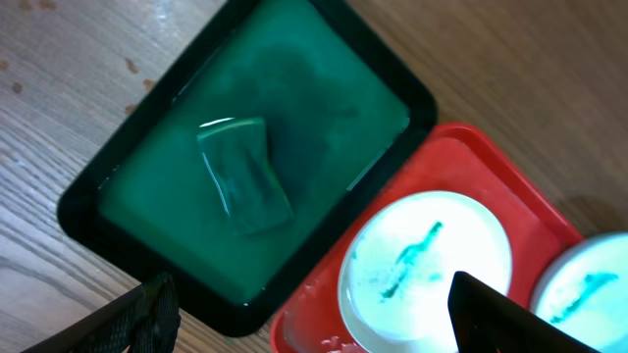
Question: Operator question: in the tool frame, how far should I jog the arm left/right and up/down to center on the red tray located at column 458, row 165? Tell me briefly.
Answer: Go 14.7 cm right and 6.0 cm down.

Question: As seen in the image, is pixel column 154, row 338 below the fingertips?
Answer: Yes.

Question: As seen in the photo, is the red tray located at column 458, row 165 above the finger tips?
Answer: Yes.

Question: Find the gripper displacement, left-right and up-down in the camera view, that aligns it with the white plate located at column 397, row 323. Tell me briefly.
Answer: 9.0 cm right and 21.9 cm down, roughly.

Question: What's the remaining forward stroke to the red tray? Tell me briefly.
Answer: The red tray is 22.6 cm ahead.

